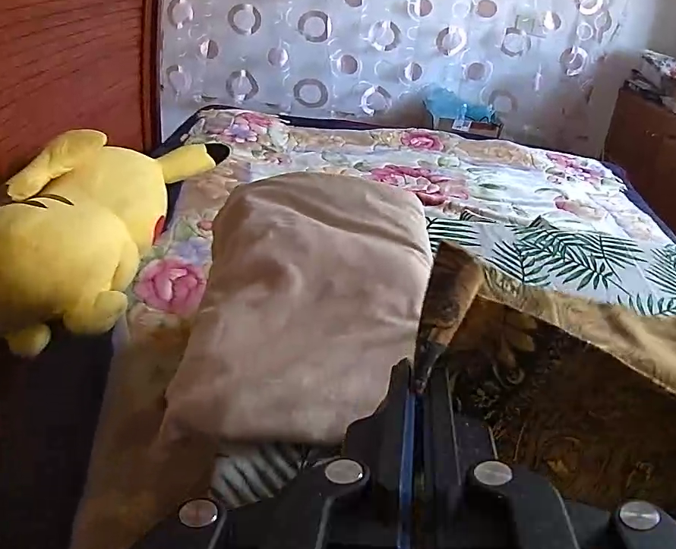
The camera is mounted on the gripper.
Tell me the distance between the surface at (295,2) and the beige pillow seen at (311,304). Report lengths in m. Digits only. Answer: 1.86
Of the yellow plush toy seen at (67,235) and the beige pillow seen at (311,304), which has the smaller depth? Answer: beige pillow
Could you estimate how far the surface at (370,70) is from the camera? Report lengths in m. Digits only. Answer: 1.92
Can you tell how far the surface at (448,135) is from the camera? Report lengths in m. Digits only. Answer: 1.45
